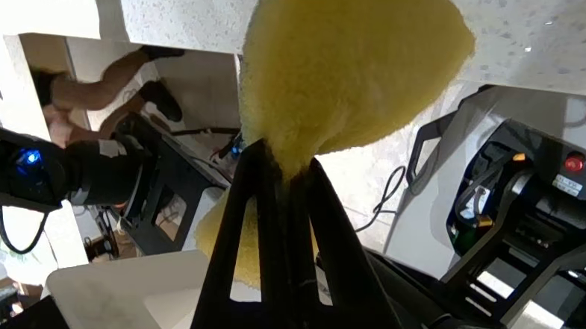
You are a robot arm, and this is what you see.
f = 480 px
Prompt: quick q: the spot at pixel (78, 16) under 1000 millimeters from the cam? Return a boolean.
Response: True

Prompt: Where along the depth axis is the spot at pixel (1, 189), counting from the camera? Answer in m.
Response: About 0.462 meters

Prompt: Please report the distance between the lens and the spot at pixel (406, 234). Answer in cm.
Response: About 115.7 centimeters

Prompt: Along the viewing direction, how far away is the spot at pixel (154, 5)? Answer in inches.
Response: About 18.6 inches

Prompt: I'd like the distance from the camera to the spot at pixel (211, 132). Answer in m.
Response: About 2.230 meters

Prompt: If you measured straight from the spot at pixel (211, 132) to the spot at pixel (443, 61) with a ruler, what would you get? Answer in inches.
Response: About 84.2 inches

